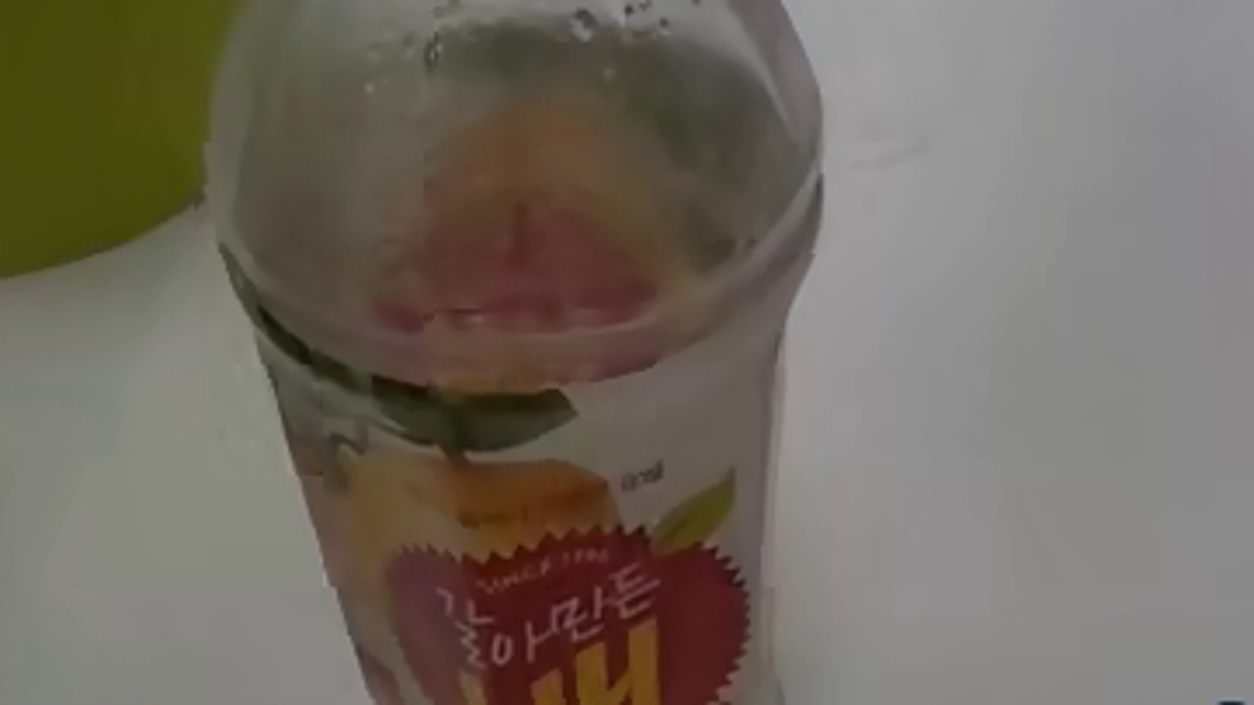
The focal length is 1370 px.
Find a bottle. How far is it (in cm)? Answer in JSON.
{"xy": [519, 206], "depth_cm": 12.8}
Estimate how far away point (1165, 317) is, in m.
0.340
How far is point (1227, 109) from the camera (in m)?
0.404
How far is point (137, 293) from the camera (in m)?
0.347
